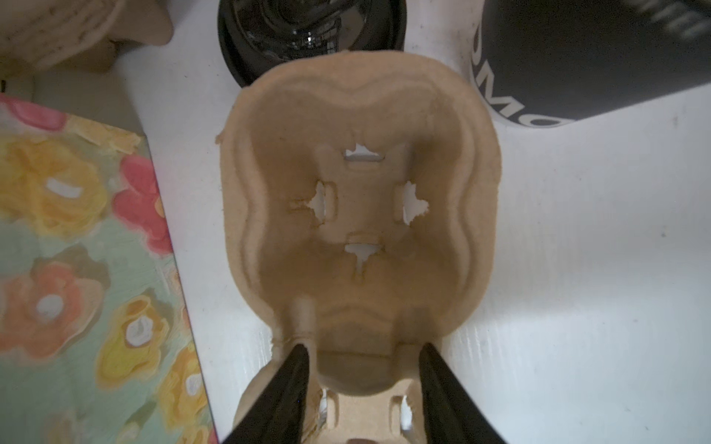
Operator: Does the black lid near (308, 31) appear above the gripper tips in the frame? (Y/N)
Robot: Y.
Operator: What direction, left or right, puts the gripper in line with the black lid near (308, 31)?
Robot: The black lid near (308, 31)? left.
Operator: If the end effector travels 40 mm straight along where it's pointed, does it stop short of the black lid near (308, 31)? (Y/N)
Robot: Y
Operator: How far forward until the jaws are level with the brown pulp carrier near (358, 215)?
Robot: That'd be 0.048 m.
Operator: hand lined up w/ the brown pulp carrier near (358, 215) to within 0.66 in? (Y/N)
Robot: N
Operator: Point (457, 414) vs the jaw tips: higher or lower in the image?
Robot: Point (457, 414) is lower in the image.
